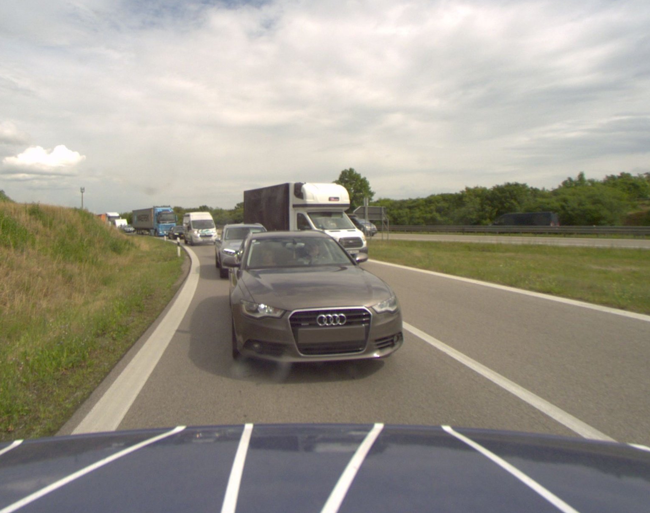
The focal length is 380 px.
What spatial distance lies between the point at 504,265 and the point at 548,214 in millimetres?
30983

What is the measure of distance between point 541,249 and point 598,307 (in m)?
18.0

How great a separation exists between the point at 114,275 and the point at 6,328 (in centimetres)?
689

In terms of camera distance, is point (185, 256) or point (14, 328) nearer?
point (14, 328)

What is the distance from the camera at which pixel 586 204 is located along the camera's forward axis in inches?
2030

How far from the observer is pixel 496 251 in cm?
2389

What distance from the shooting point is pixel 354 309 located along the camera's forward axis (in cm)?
401

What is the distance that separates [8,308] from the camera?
24.2ft

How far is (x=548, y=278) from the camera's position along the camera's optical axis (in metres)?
13.6

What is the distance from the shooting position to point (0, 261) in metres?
8.86

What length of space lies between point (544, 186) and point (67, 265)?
6884cm

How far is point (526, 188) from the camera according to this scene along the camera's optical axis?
5997 centimetres

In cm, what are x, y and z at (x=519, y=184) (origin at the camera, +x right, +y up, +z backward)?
(2614, 1030, -6023)

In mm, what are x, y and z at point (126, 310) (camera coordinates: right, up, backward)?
(-4021, -1103, -7128)

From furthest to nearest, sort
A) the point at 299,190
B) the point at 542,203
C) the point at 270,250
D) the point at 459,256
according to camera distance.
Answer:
the point at 542,203
the point at 459,256
the point at 299,190
the point at 270,250

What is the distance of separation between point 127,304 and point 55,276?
15.4 feet

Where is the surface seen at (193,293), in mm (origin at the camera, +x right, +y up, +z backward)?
(-3388, -941, -9276)

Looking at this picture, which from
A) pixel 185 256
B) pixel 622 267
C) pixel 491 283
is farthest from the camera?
pixel 185 256

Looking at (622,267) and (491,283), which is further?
(622,267)

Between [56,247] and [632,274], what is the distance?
69.9ft

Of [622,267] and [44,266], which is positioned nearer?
[44,266]

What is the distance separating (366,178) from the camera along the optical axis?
78.4 meters

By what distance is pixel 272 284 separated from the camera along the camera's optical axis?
15.4 feet
